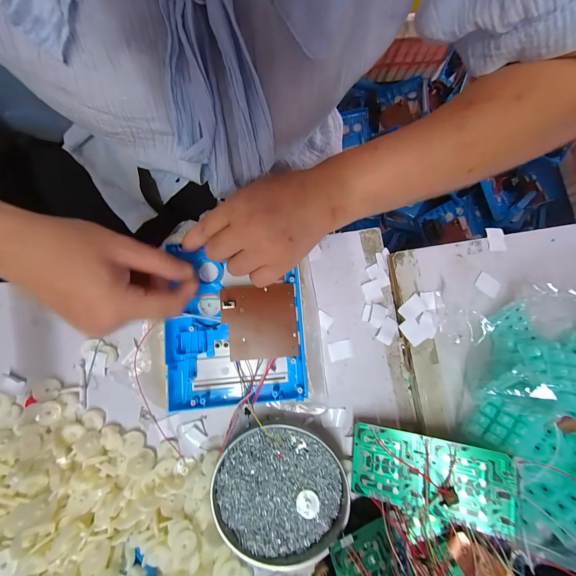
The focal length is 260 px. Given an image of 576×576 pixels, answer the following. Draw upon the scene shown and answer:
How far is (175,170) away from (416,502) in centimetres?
40.6

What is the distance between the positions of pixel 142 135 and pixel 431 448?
392 millimetres

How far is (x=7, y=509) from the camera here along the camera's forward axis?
257 mm

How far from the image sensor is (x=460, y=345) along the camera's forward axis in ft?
0.988

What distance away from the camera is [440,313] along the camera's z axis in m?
0.301

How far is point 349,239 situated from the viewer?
0.317 meters

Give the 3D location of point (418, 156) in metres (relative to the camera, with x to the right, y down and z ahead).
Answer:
(0.106, -0.107, 0.210)

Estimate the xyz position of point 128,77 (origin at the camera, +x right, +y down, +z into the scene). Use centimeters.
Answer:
(-10.4, -13.8, 16.9)

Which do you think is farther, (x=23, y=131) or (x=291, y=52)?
(x=23, y=131)

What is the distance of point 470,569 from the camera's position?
227 mm

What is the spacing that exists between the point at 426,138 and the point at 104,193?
0.404 metres

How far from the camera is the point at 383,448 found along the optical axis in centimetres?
27.2

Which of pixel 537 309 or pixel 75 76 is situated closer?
pixel 75 76

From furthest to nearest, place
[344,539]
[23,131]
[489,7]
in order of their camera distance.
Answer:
1. [23,131]
2. [344,539]
3. [489,7]

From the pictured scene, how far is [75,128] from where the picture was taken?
1.026 feet

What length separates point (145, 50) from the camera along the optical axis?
15.9 cm

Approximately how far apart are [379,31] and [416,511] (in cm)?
42.1

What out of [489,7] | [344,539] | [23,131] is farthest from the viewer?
[23,131]

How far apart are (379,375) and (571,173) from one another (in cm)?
99.5

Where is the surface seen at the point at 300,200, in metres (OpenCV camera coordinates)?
(0.010, -0.073, 0.216)

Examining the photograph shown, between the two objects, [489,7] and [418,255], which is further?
[418,255]

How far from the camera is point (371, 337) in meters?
0.306

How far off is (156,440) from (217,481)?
81 millimetres
